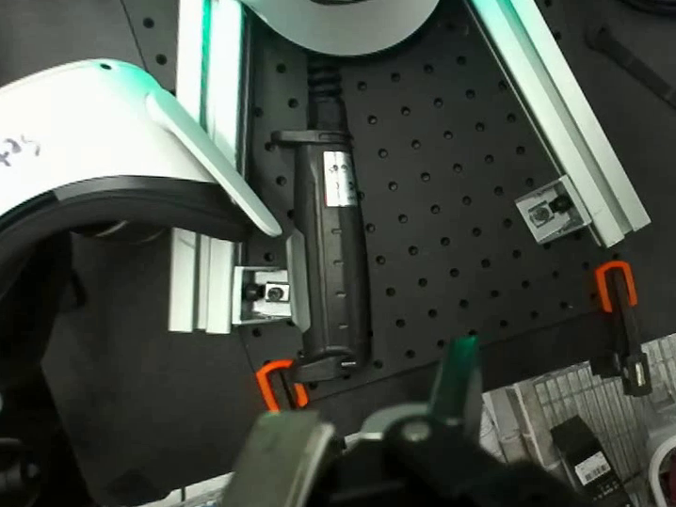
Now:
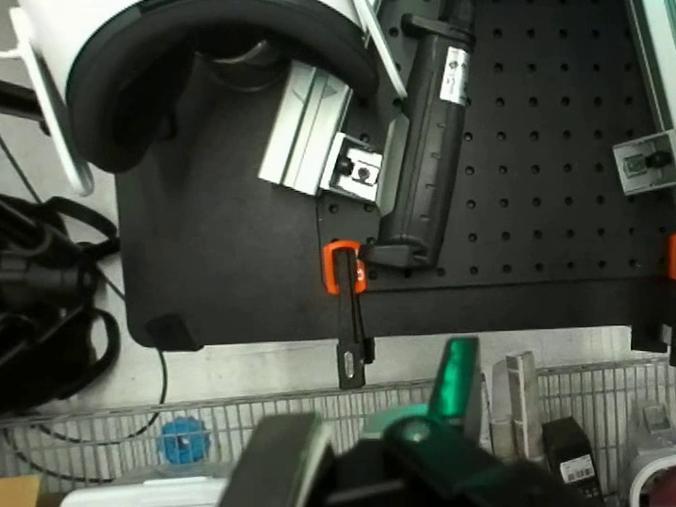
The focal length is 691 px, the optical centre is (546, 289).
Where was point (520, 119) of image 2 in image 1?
[417, 198]
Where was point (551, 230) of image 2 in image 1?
[476, 296]
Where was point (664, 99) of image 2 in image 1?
[549, 143]
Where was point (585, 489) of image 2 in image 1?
[605, 485]
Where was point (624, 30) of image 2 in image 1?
[497, 82]
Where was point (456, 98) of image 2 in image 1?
[344, 200]
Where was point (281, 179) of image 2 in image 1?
[192, 325]
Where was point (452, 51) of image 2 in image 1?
[328, 155]
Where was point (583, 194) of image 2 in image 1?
[498, 253]
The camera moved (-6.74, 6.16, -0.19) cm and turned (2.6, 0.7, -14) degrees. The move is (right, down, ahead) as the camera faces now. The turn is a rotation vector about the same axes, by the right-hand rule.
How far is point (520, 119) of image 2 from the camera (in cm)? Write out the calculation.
Match in image 1: (417, 198)
Lens distortion: small
With the camera's turn undone = (417, 198) rotated by (-2.6, -0.7, 14) degrees = (431, 200)
Parallax in x = 431 - 520 = -89 px
Pixels from centre = 431 - 546 = -115 px
Depth = (focal length × move right - pixels from centre × move ahead) / parallax = (691 × (-6.74) - (-115) × (-0.19)) / (-89) = (-4657.34 - 21.85) / (-89) = -4679.19 / (-89) = 52.6 cm
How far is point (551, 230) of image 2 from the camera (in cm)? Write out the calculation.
Match in image 1: (476, 296)
Lens distortion: small
With the camera's turn undone = (476, 296) rotated by (-2.6, -0.7, 14) degrees = (464, 309)
Parallax in x = 464 - 551 = -87 px
Pixels from centre = 464 - 546 = -82 px
Depth = (focal length × move right - pixels from centre × move ahead) / parallax = (691 × (-6.74) - (-82) × (-0.19)) / (-87) = (-4657.34 - 15.58) / (-87) = -4672.92 / (-87) = 53.7 cm
